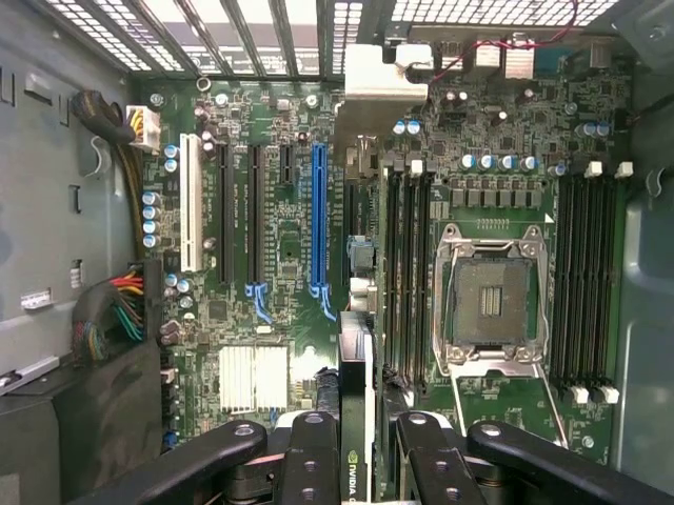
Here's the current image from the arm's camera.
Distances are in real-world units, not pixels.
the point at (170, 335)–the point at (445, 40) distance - 10.0 inches
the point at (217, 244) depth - 10.7 inches
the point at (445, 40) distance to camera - 9.7 inches
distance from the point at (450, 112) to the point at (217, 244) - 6.7 inches
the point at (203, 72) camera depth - 10.1 inches
